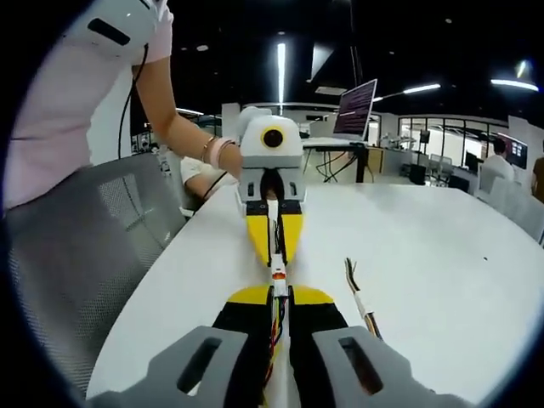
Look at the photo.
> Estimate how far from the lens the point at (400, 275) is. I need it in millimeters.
189 millimeters.
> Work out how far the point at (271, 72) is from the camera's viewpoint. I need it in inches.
136.9 inches.
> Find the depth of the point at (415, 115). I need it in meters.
4.101 meters.
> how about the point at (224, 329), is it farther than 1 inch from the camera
Yes.
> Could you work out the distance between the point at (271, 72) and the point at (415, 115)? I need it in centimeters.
481.6 centimeters.
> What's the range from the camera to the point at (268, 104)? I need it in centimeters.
520.0 centimeters.
